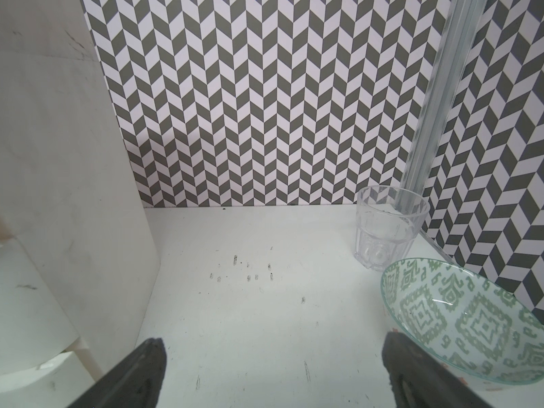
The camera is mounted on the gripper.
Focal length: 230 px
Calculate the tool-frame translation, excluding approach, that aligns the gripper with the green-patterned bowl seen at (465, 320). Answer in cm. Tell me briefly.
Move the gripper 20.1 centimetres right and 10.0 centimetres down.

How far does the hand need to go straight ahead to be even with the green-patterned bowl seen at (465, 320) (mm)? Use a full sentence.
The approach depth from the fingertips to the green-patterned bowl seen at (465, 320) is about 93 millimetres.

